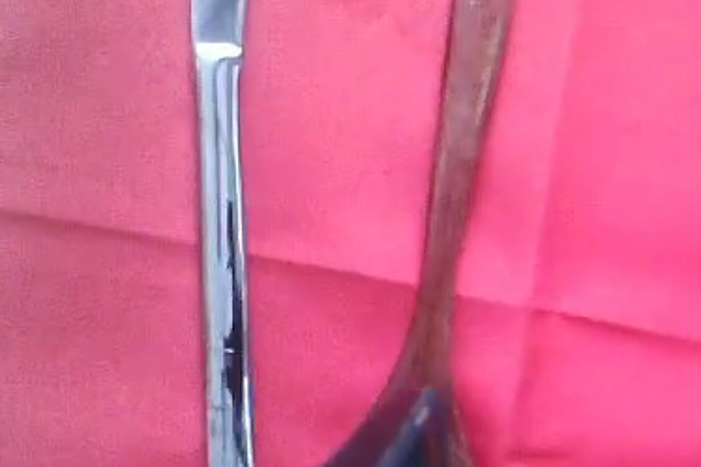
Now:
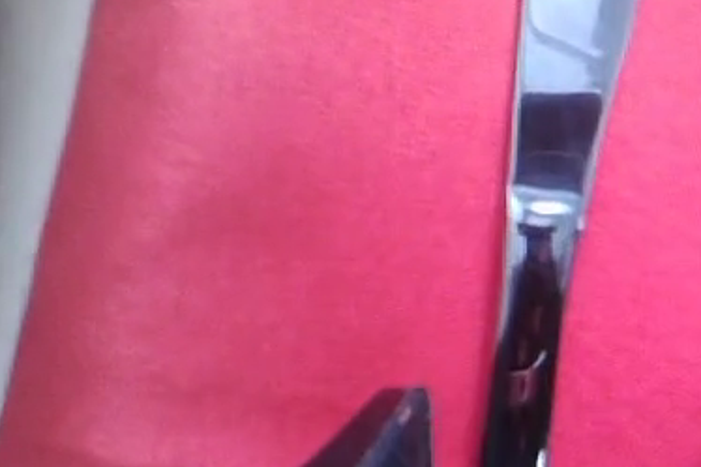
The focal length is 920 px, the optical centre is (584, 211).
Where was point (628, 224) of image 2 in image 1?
[273, 62]
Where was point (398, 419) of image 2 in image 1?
on the gripper
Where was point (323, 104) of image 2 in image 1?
[83, 18]
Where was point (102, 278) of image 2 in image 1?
out of view
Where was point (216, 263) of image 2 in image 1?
[29, 119]
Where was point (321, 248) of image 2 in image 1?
[92, 101]
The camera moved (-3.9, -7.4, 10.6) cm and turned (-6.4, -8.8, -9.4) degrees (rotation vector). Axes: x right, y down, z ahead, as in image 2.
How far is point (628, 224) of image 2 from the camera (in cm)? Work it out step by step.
In image 1: (273, 62)
Lens distortion: small
Corrected for the turn = (273, 62) rotated by (6.4, 8.8, 9.4) degrees = (453, -75)
Shift in y = -75 - 224 = -299 px
Pixels from centre = -75 - 211 = -286 px
Depth = (focal length * move down - pixels from centre * move ahead) / shift = (920 * (-7.4) - (-286) * 10.6) / (-299) = (-6808 - (-3031.6)) / (-299) = -3776.4 / (-299) = 12.6 cm
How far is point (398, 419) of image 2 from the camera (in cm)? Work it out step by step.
In image 1: it moves with the camera, so can't triangulate
Depth: about 10.3 cm
